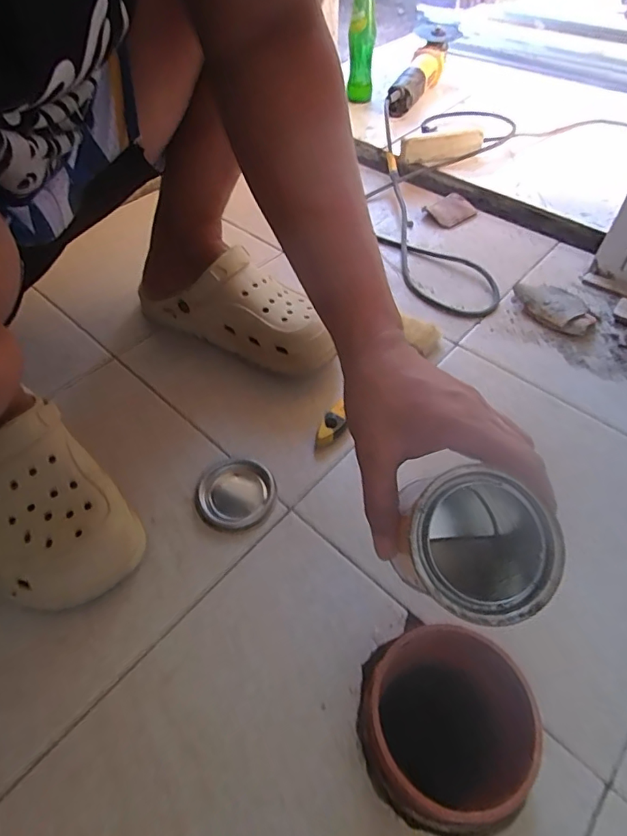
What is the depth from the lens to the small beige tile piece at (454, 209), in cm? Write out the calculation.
Edge pixels: (432, 220), (468, 201)
Physical size across the view ≈ 6.7 cm
Size in pixels = sqrt((468 - 432)^2 + (220 - 201)^2) = 41 px
Focal length ≈ 490 px
Distance from the camera = focal length * physical size / size in pixels = 490 * 6.7 / 41 = 80.1 cm
